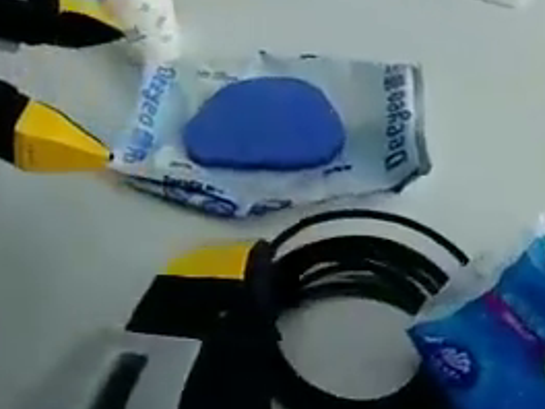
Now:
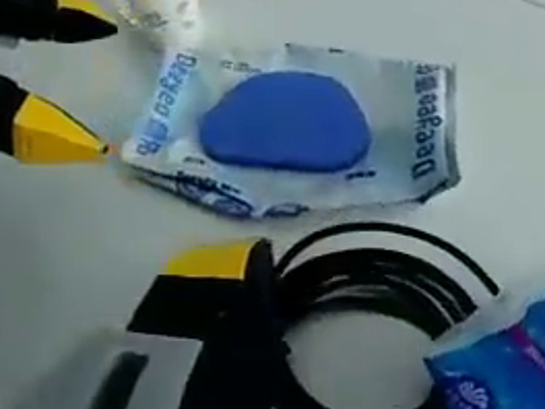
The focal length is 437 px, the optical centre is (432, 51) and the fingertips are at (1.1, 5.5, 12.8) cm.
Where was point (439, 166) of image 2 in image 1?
[410, 157]
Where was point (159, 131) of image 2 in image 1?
[145, 139]
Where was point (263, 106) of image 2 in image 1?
[242, 111]
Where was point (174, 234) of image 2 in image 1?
[165, 236]
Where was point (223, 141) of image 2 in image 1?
[206, 145]
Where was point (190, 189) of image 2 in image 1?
[177, 191]
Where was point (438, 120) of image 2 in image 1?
[407, 114]
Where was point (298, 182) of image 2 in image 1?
[279, 180]
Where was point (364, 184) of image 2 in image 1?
[341, 178]
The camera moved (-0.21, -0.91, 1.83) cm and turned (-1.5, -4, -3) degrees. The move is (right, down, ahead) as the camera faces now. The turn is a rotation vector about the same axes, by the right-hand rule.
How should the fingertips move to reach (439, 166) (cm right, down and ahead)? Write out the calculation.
Match in image 1: (410, 157)
Lens distortion: small
Corrected for the turn = (410, 157) rotated by (1.5, 4, 3) degrees = (435, 144)
Disparity in y = 144 - 166 = -22 px
Pixels from centre = 144 - 51 = 93 px
Depth = (focal length * move down - pixels from centre * move ahead) / disparity = (437 * (-0.91) - 93 * 1.83) / (-22) = (-397.67 - 170.19) / (-22) = -567.86 / (-22) = 25.8 cm
Right of the camera ~ 0.4 cm
Down from the camera ~ 7.0 cm
From the fingertips = (right, down, depth) - fingertips = (0.4, 7.0, 25.8) - (1.1, 5.5, 12.8) = (-0.7, 1.5, 13.0) cm
If I closed now, would that point be between the fingertips? no
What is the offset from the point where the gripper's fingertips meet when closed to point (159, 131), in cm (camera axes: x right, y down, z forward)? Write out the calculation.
Match in image 1: (145, 139)
Lens distortion: too large to triangulate
Depth ~ 24.7 cm
Right of the camera ~ -18.2 cm
Down from the camera ~ 5.3 cm
From the fingertips = (right, down, depth) - fingertips = (-18.2, 5.3, 24.7) - (1.1, 5.5, 12.8) = (-19.3, -0.2, 11.9) cm
If I closed now, would that point be between the fingertips? no
